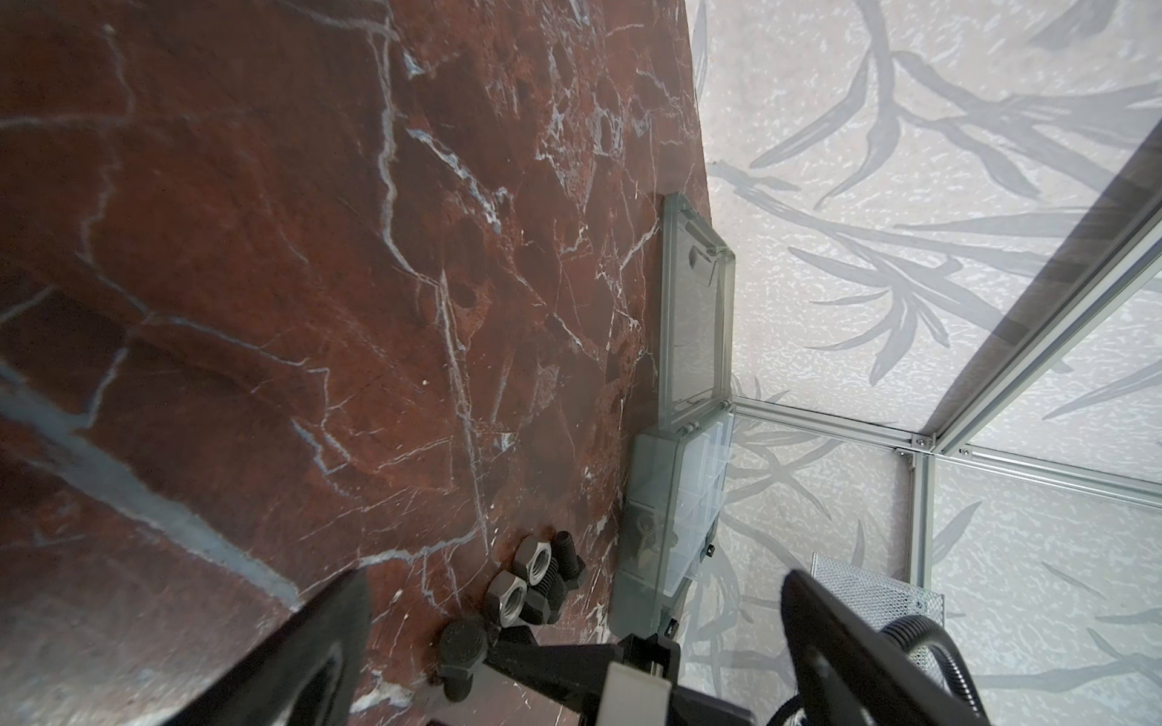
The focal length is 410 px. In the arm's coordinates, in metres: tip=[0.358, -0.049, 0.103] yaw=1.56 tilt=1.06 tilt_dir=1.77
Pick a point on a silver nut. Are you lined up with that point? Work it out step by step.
Silver nut: at (506, 591)
Where the gripper would land, going straight down: (334, 481)
Gap right in the image ≈ 0.071 m
Gap up in the image ≈ -0.097 m
Image right, in the arm's axes = (cos(yaw), sin(yaw)) = (cos(1.56), sin(1.56)) = (0.011, 1.000)
Image up, in the arm's axes = (-sin(yaw), cos(yaw)) = (-1.000, 0.011)
Move = gap right * image right + gap up * image up = 0.071 * (0.011, 1.000) + (-0.097) * (-1.000, 0.011) = (0.098, 0.070) m
Goal = tip + move = (0.358, -0.049) + (0.098, 0.070) = (0.456, 0.021) m
Length of the move = sqrt(0.098^2 + 0.070^2) = 0.120 m
Lined up (within 0.02 m)? 0.120 >= 0.02, so no
